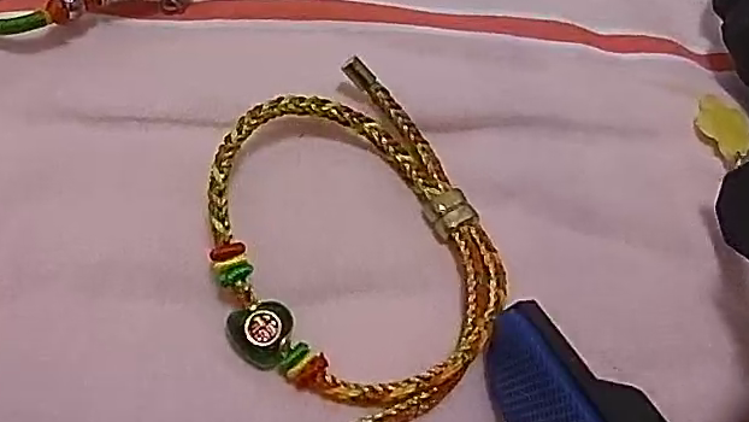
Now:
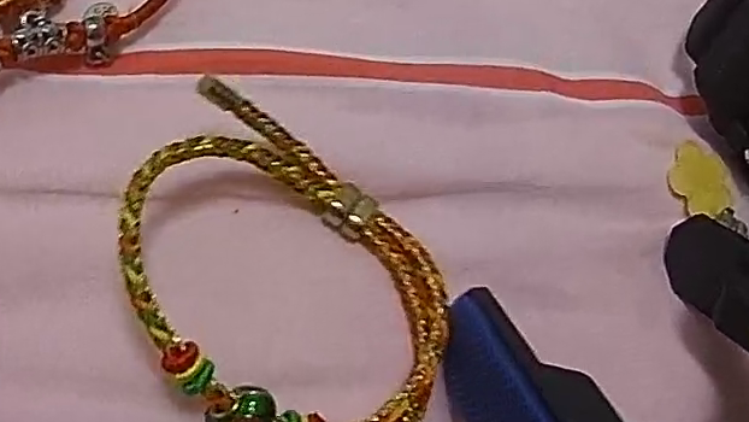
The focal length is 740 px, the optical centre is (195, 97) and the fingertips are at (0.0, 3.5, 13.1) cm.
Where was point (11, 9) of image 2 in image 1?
out of view
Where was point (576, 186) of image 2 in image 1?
[606, 124]
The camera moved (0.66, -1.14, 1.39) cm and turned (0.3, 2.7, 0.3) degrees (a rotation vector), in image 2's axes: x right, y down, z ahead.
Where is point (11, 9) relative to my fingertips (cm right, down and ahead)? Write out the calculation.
In image 1: out of view, so can't triangulate
Depth ~ 14.5 cm
Right of the camera = (x - centre x) * depth / focal length = (11 - 195) * 14.5 / 740 = -3.6 cm
Down from the camera = (y - centre y) * depth / focal length = (9 - 97) * 14.5 / 740 = -1.7 cm
Offset = (right, down, depth) - fingertips = (-3.6, -1.7, 14.5) - (0.0, 3.5, 13.1) = (-3.6, -5.2, 1.4) cm
Between the fingers? no
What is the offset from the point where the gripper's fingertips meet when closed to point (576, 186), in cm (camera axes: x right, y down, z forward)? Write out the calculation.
In image 1: (606, 124)
Lens distortion: too large to triangulate
Depth ~ 13.5 cm
Right of the camera ~ 7.7 cm
Down from the camera ~ 1.8 cm
Offset = (right, down, depth) - fingertips = (7.7, 1.8, 13.5) - (0.0, 3.5, 13.1) = (7.7, -1.7, 0.4) cm
Between the fingers? no
